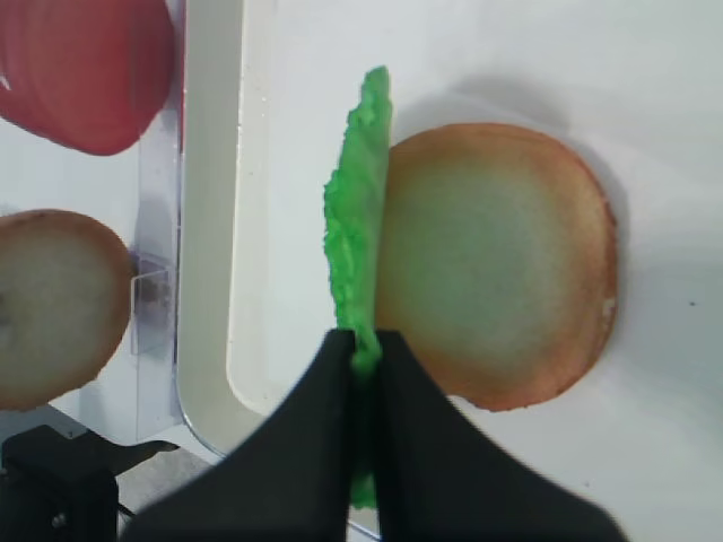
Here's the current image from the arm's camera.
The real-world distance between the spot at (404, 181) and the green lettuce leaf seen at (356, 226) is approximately 84 millimetres.
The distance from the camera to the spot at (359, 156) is 112 millimetres.
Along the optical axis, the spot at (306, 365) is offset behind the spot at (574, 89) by 78 millimetres.
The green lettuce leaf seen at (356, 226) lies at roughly 108 millimetres from the camera.
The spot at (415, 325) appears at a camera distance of 195 millimetres.
